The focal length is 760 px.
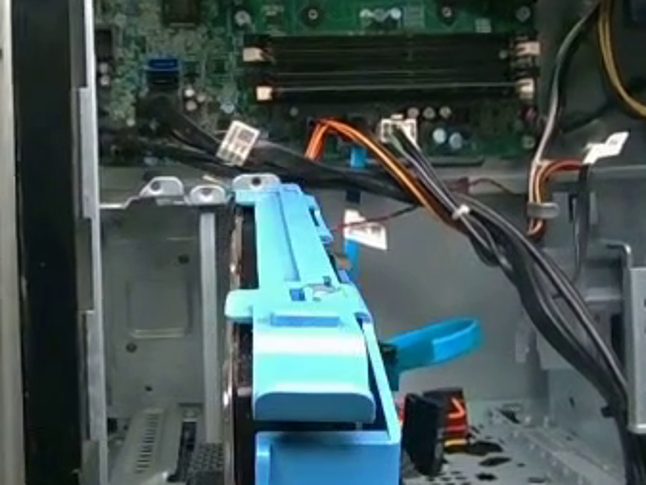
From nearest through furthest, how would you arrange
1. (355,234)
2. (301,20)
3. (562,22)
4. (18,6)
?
1. (18,6)
2. (355,234)
3. (301,20)
4. (562,22)

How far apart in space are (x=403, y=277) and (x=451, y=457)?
4.10 inches

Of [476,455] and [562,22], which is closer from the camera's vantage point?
[476,455]

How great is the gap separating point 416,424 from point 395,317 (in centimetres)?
18.7

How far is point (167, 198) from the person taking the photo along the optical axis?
0.882ft

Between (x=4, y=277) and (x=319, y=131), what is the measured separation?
0.636ft

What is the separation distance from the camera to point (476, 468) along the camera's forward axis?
376 millimetres

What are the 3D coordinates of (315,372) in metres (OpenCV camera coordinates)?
(-0.001, 0.018, 0.106)

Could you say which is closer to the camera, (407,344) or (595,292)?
(407,344)

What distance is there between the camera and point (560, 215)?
41.6 centimetres

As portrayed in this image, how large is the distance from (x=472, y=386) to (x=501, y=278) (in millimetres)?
64

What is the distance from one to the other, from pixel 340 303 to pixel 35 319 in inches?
6.16

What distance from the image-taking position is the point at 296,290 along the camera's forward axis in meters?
0.132

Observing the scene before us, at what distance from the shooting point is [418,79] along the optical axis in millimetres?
410

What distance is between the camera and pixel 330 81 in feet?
1.316

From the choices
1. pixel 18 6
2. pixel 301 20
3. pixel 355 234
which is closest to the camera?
pixel 18 6

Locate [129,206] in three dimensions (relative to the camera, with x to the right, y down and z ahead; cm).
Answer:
(-7.0, -1.3, 27.0)

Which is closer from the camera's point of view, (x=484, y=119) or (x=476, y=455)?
(x=476, y=455)

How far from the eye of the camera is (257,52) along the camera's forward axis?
15.39 inches

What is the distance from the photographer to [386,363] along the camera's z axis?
234 millimetres

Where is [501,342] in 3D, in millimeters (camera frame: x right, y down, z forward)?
(101, 57, 457)

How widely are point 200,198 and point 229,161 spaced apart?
0.080 m

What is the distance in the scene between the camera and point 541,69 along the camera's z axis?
43.5 cm
